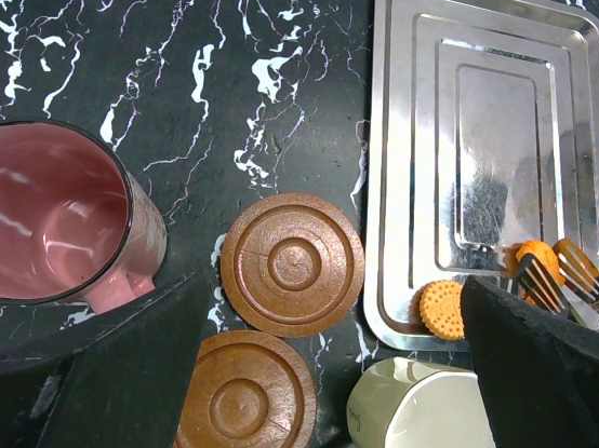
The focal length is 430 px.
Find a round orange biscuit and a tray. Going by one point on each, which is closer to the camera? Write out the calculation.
Round orange biscuit: at (440, 299), depth: about 33.7 cm
Tray: at (493, 103), depth: about 40.1 cm
Comparison: 33.7 < 40.1
Closer: round orange biscuit
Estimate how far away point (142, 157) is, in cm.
31.6
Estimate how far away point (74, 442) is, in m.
0.073
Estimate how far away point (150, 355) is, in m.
0.102
